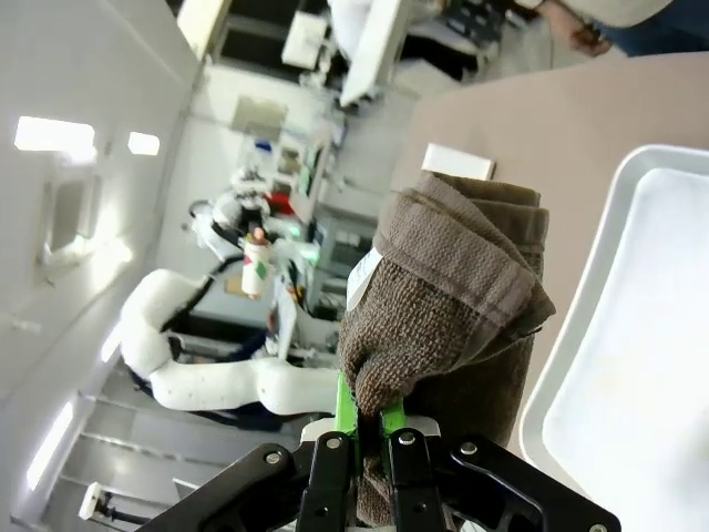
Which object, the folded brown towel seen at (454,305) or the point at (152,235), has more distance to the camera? The point at (152,235).
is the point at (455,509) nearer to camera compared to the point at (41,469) Yes.
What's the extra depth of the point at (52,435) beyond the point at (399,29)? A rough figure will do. 0.9 m.
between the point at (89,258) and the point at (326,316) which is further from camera The point at (89,258).
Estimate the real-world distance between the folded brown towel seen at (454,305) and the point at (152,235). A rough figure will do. 6.0 m.
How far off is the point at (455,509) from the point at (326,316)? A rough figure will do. 2.4 m.
